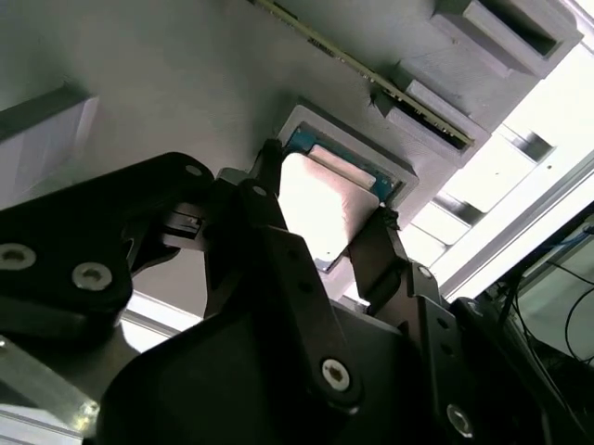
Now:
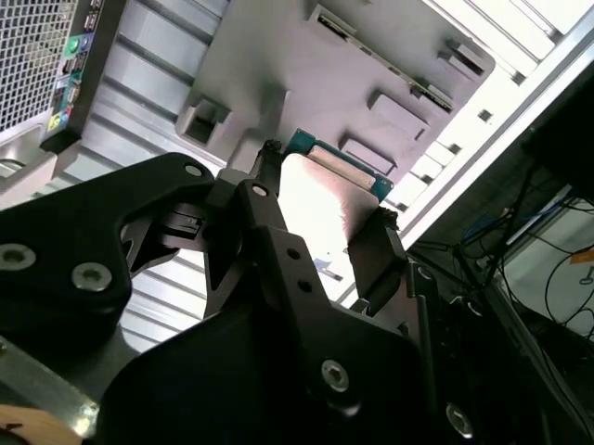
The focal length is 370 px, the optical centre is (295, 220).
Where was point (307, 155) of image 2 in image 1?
moved
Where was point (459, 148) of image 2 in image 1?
[482, 215]
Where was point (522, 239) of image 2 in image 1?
[541, 269]
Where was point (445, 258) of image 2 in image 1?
hidden
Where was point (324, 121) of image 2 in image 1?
hidden
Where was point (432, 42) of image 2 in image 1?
out of view
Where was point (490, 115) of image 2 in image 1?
[551, 151]
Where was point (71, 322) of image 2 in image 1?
on the gripper
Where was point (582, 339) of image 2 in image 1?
out of view
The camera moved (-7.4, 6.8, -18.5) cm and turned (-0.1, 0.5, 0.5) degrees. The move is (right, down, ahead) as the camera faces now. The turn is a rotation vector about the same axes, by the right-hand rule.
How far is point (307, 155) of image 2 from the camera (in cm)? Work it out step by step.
Match in image 1: it moved, so can't triangulate
Depth by eye ~ 13.7 cm
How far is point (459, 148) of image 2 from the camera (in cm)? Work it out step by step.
Match in image 1: (482, 215)
Lens distortion: small
Without the rotation = (482, 215) rotated by (0.1, -0.5, -0.5) degrees = (478, 213)
Disparity in y = 213 - 148 = 65 px
Pixels from centre = 213 - 220 = -7 px
Depth = (focal length * move down - pixels from centre * move ahead) / disparity = (370 * 6.8 - (-7) * (-18.5)) / 65 = (2516 - 129.5) / 65 = 2386.5 / 65 = 36.7 cm
